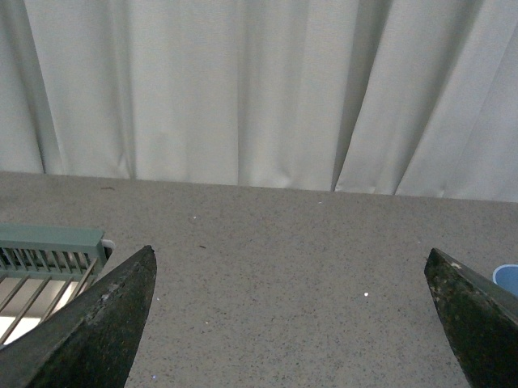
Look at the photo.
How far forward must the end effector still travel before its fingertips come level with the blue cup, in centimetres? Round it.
18cm
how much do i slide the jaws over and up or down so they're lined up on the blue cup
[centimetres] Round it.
26cm right, 17cm down
